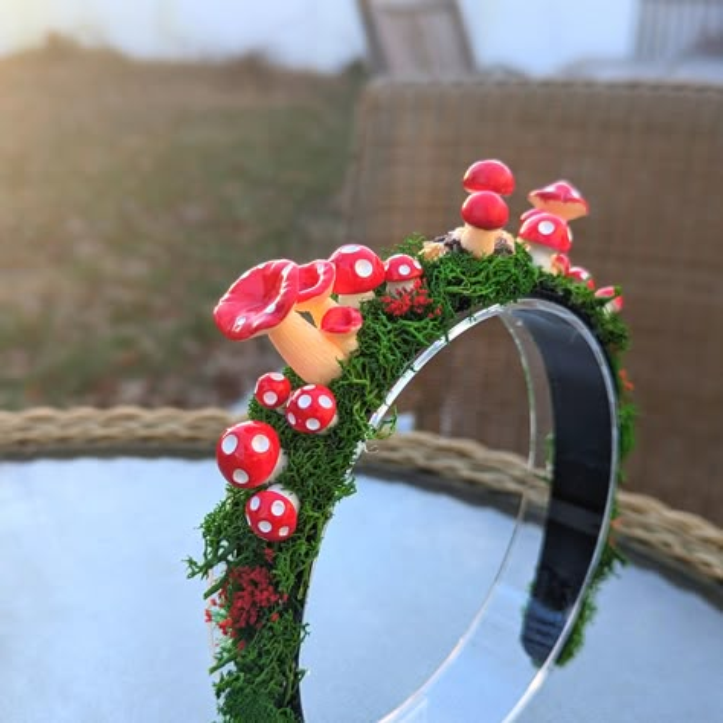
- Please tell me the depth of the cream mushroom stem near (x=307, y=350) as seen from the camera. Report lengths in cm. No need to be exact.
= 33
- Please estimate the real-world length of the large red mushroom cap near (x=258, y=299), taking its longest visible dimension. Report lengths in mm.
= 21
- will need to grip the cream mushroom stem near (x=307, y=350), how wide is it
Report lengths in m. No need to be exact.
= 0.01
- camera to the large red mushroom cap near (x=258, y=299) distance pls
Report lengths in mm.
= 325
